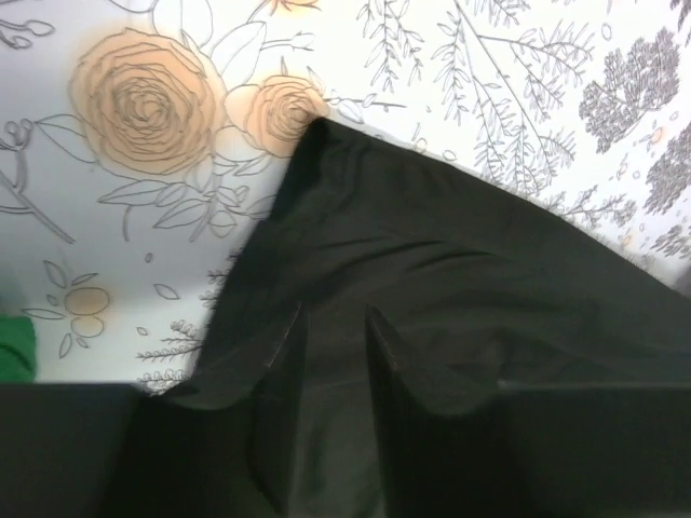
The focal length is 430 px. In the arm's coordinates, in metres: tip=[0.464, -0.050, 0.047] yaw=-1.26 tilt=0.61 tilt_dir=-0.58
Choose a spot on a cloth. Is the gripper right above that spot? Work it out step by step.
Cloth: at (17, 337)
Going straight down, the gripper lands at: (303, 280)
Error right in the image ≈ -0.090 m
Error up in the image ≈ 0.018 m (measured in the arm's xy plane; from this camera angle, the point appears below the landing spot)
Image right, in the arm's axes = (cos(yaw), sin(yaw)) = (cos(-1.26), sin(-1.26)) = (0.306, -0.952)
Image up, in the arm's axes = (-sin(yaw), cos(yaw)) = (0.952, 0.306)
Move = error right * image right + error up * image up = -0.090 * (0.306, -0.952) + 0.018 * (0.952, 0.306) = (-0.010, 0.091) m
New position = tip + move = (0.464, -0.050) + (-0.010, 0.091) = (0.454, 0.041) m
Distance to move = sqrt((-0.010)^2 + 0.091^2) = 0.092 m
Lined up (within 0.02 m)? 0.092 >= 0.02, so no
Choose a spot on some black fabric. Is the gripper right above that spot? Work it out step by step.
Black fabric: at (481, 277)
Going straight down, the gripper lands at: (303, 280)
Error right in the image ≈ 0.097 m
Error up in the image ≈ -0.024 m
Image right, in the arm's axes = (cos(yaw), sin(yaw)) = (cos(-1.26), sin(-1.26)) = (0.306, -0.952)
Image up, in the arm's axes = (-sin(yaw), cos(yaw)) = (0.952, 0.306)
Move = error right * image right + error up * image up = 0.097 * (0.306, -0.952) + (-0.024) * (0.952, 0.306) = (0.007, -0.100) m
New position = tip + move = (0.464, -0.050) + (0.007, -0.100) = (0.471, -0.150) m
Distance to move = sqrt(0.007^2 + (-0.100)^2) = 0.100 m
Lined up (within 0.02 m)? 0.100 >= 0.02, so no
